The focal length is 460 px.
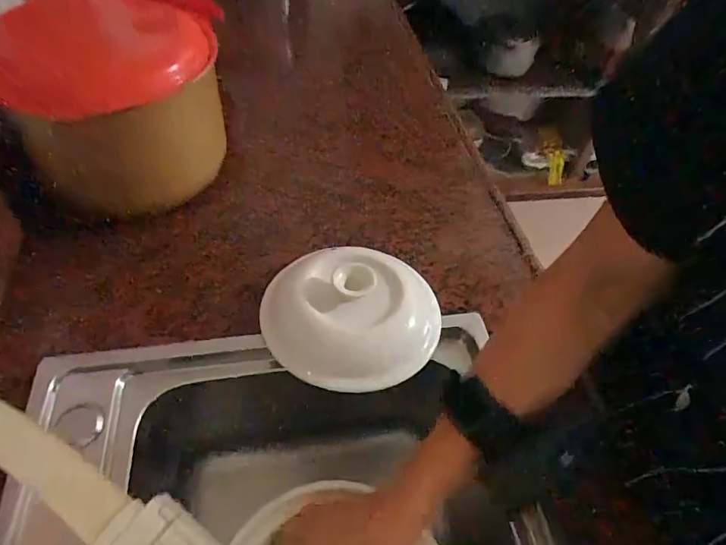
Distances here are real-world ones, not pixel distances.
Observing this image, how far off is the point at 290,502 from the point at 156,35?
467 mm

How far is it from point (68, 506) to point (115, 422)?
0.249 m

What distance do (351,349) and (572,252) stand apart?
20.7 cm

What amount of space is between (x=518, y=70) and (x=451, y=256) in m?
0.881

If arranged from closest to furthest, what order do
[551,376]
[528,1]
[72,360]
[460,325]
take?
[551,376], [72,360], [460,325], [528,1]

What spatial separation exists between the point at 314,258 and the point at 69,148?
0.921ft

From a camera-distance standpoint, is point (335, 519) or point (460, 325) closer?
point (335, 519)

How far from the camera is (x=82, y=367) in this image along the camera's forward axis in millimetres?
421

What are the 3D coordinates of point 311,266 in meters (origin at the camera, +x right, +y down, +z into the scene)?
(-0.054, -0.006, 0.483)

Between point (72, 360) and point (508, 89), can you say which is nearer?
point (72, 360)

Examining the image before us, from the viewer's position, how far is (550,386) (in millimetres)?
348

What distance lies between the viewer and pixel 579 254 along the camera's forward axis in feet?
1.051

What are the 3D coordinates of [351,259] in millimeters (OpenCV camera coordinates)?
(-12, -14, 481)

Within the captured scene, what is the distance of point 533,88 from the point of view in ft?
4.321

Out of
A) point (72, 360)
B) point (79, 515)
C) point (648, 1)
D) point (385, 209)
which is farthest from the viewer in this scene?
point (648, 1)

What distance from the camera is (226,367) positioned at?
17.82 inches

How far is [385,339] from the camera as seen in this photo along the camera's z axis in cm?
44.1

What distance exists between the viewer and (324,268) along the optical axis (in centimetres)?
47.6

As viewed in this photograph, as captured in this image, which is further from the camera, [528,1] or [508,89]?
[508,89]

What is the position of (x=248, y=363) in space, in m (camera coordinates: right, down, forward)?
(-0.113, 0.089, 0.456)

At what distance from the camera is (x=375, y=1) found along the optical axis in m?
0.293

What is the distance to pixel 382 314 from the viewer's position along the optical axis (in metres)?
0.449

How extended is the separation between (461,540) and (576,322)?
20.9 centimetres
